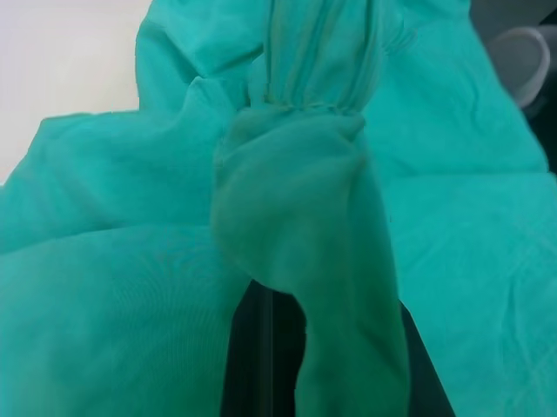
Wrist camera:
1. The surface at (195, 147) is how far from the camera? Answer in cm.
11.3 cm
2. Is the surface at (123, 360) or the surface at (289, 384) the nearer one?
the surface at (289, 384)
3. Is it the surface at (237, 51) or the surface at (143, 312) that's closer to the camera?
the surface at (143, 312)
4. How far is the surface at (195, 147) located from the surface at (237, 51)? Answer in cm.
3.7 cm
